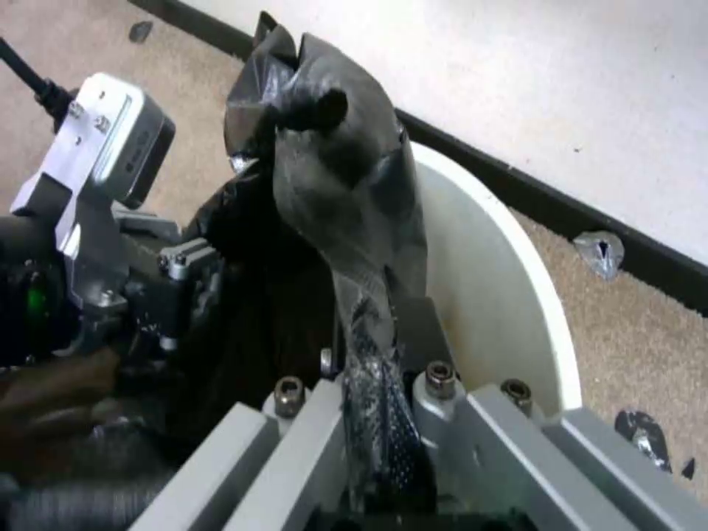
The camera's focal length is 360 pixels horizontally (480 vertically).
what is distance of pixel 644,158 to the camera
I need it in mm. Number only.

424

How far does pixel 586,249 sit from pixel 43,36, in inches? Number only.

48.3

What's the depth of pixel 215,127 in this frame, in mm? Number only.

667

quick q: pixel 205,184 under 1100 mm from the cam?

yes

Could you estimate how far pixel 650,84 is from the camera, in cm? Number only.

37.3

